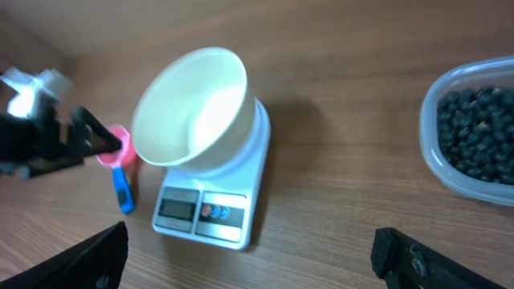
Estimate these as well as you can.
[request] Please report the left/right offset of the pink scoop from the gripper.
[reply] 22.9 centimeters to the left.
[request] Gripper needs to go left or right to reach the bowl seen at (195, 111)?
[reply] Left.
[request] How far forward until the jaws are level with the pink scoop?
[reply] Approximately 33.3 centimeters.
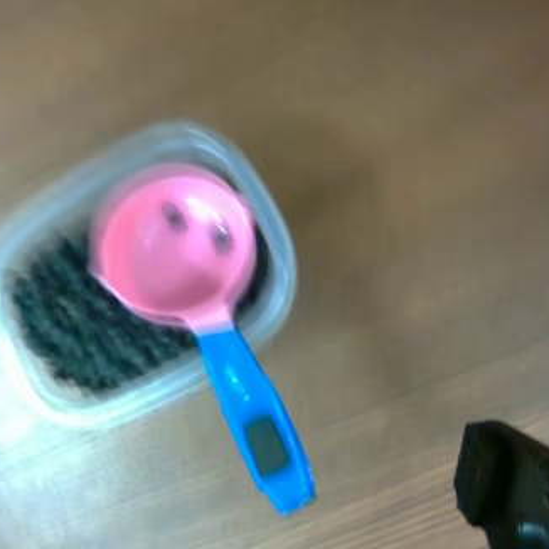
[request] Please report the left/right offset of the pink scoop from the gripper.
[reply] 1.8 centimeters to the left.
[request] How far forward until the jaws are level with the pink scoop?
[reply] Approximately 15.6 centimeters.
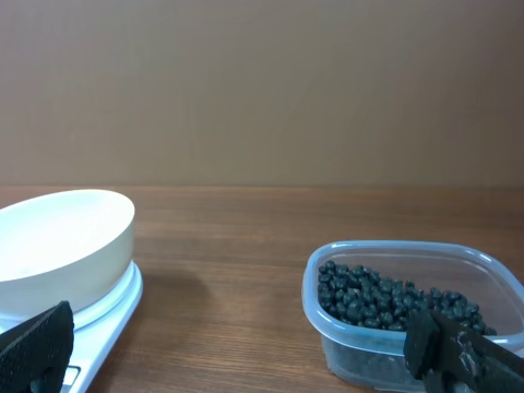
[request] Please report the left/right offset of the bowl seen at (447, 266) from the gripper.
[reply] 17.7 centimeters to the right.
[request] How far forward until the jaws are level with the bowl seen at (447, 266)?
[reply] Approximately 18.6 centimeters.
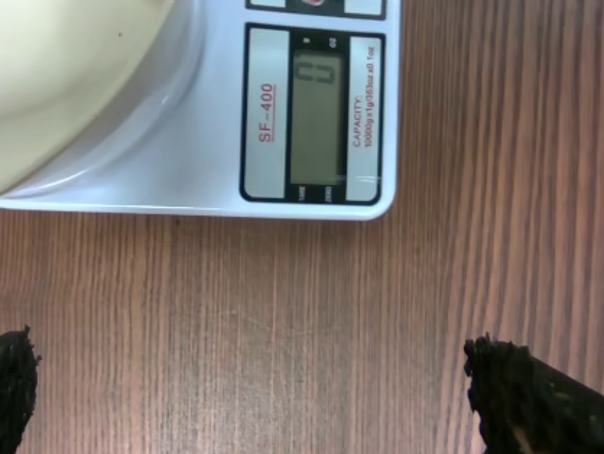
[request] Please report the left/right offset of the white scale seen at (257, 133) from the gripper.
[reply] 0.2 centimeters to the left.
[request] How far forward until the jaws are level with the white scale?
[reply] Approximately 9.9 centimeters.
